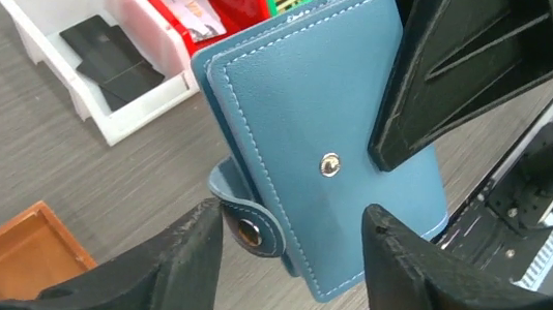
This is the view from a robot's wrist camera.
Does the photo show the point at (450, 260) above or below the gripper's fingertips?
below
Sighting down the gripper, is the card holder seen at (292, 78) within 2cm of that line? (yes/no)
no
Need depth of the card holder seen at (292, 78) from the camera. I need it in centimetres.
14.1cm
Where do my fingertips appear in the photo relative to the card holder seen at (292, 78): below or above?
below
